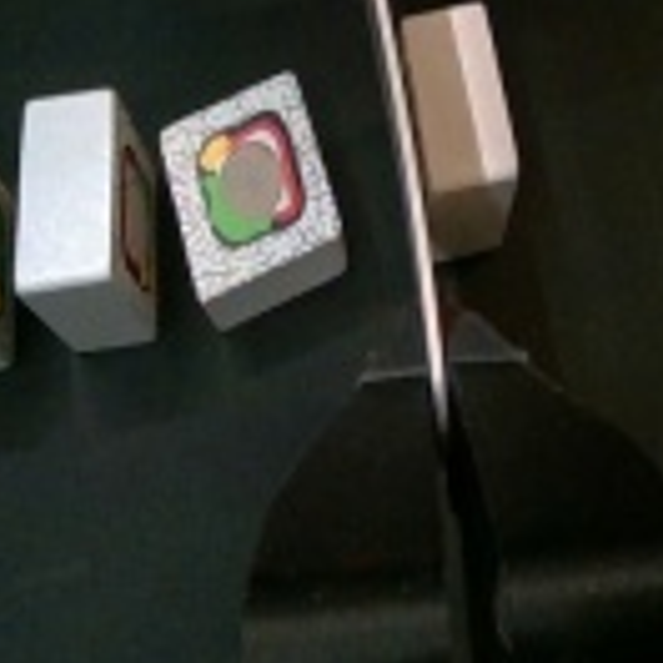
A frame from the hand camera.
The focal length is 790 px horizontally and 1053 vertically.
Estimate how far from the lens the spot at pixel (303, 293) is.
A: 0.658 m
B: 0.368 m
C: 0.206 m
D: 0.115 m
C
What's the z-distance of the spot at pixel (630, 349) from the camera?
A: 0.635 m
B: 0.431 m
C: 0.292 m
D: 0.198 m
D
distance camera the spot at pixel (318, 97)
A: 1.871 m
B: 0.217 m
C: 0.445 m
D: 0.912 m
B
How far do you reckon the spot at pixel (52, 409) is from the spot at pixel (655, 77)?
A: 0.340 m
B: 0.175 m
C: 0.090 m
B
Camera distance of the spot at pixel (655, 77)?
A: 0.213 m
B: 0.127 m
A
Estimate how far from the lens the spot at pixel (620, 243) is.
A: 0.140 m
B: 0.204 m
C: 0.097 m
B
